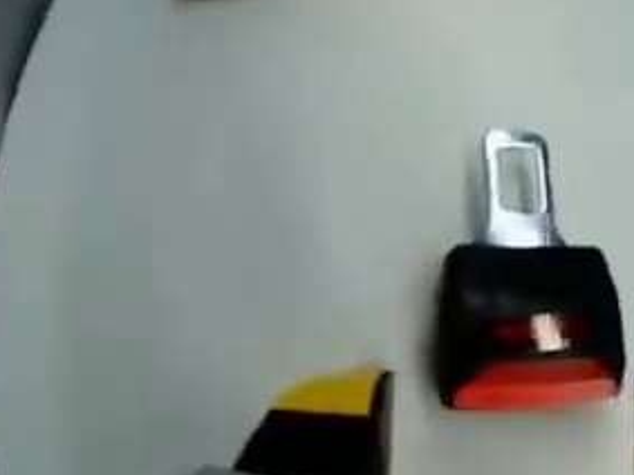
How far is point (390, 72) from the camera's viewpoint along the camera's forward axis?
0.570ft

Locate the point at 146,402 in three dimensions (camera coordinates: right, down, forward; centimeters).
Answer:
(-6.2, 5.5, 14.9)

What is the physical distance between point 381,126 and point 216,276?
79mm

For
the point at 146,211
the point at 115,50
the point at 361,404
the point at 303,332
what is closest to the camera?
the point at 361,404

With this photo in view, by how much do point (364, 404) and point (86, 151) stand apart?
0.505ft

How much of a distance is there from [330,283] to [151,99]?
0.354 feet

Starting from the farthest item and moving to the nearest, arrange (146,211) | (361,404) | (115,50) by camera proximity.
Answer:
1. (115,50)
2. (146,211)
3. (361,404)

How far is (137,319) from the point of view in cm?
15.8

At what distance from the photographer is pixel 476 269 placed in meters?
0.121

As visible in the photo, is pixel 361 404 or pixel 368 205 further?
pixel 368 205

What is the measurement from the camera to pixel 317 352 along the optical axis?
0.477ft

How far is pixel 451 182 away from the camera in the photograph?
156mm

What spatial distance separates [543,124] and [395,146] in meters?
0.057

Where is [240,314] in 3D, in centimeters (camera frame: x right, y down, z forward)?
(-2.6, 2.5, 15.3)

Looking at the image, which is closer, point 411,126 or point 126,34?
point 411,126

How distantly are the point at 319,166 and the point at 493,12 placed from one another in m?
0.103

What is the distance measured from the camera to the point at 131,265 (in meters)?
0.164

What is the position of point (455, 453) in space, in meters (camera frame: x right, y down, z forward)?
(0.036, 0.066, 0.129)

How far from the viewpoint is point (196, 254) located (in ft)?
0.530

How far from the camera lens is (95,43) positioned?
205 mm

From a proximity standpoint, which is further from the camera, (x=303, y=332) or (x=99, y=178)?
(x=99, y=178)

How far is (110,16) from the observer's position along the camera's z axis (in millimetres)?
210

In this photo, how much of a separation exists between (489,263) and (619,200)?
67mm
